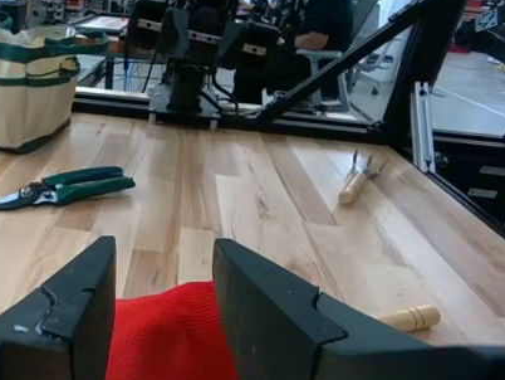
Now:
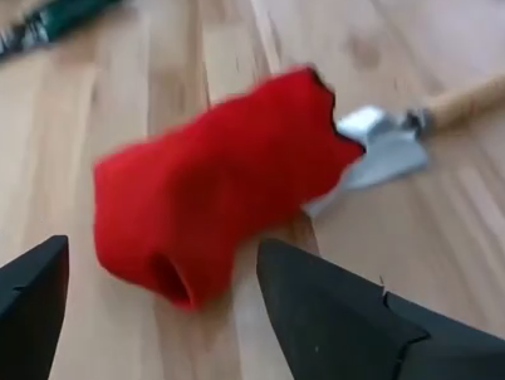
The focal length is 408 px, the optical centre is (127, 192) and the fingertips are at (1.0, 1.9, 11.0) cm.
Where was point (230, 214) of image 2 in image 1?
[182, 369]
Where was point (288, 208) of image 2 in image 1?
[227, 379]
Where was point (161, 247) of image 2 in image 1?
out of view
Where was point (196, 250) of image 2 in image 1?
out of view
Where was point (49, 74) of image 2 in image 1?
[51, 230]
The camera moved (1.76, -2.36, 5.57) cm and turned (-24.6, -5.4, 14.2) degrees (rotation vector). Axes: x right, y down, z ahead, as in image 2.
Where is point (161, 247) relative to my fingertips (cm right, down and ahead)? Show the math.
Same point in image 1: out of view, so can't triangulate
Depth by eye ≈ 16.4 cm
Right of the camera = (x − centre x) × depth / focal length = (161 − 127) × 16.4 / 408 = 1.4 cm
Down from the camera = (y − centre y) × depth / focal length = (247 − 192) × 16.4 / 408 = 2.2 cm
Offset = (right, down, depth) − fingertips = (1.4, 2.2, 16.4) − (1.0, 1.9, 11.0) = (0.4, 0.3, 5.4) cm
Is that point where the fingertips would close? no
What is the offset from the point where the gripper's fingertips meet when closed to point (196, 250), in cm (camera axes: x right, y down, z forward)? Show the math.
Same point in image 1: out of view, so can't triangulate
Depth by eye ≈ 17.0 cm
Right of the camera = (x − centre x) × depth / focal length = (196 − 127) × 17.0 / 408 = 2.9 cm
Down from the camera = (y − centre y) × depth / focal length = (250 − 192) × 17.0 / 408 = 2.4 cm
Offset = (right, down, depth) − fingertips = (2.9, 2.4, 17.0) − (1.0, 1.9, 11.0) = (1.9, 0.5, 6.0) cm
Is that point where the fingertips would close? no
